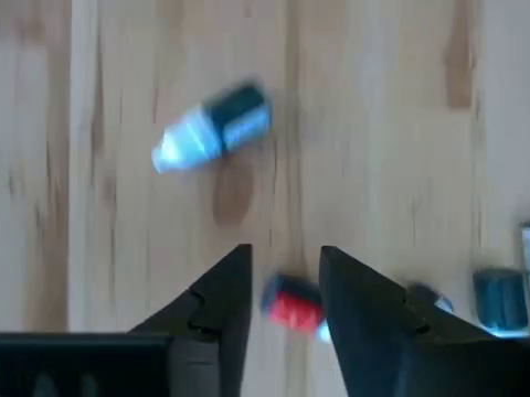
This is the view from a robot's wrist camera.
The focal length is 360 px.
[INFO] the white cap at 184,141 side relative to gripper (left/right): left
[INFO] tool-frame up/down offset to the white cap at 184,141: 3.1 cm up
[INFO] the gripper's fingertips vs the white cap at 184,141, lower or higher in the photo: lower
